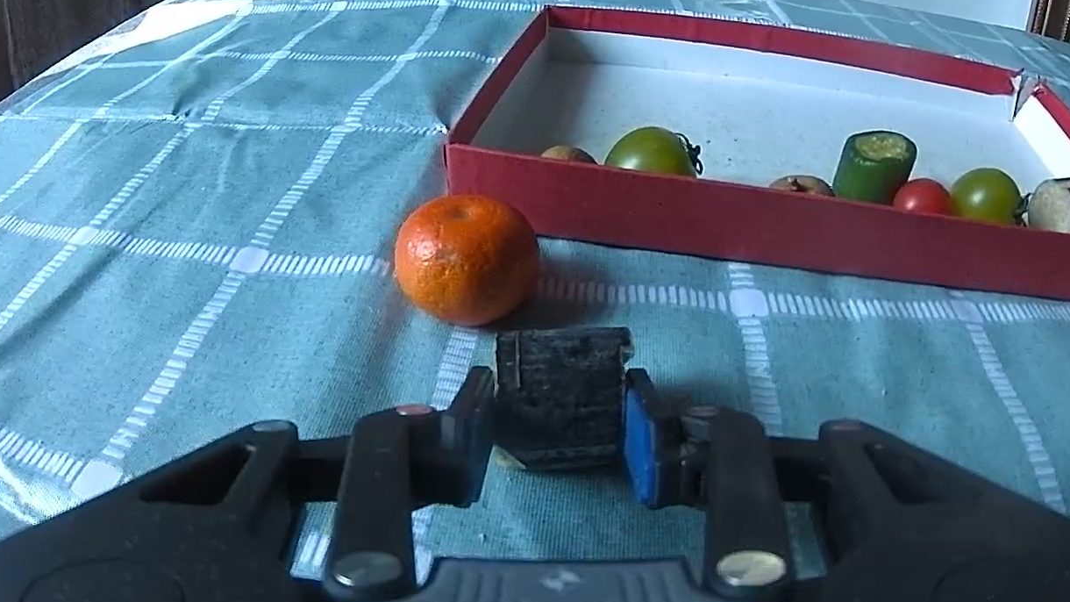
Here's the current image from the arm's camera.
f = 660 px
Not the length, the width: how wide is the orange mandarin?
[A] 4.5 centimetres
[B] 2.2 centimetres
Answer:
A
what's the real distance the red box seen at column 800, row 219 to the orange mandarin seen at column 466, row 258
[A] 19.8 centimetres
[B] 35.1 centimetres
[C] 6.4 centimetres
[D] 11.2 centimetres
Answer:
D
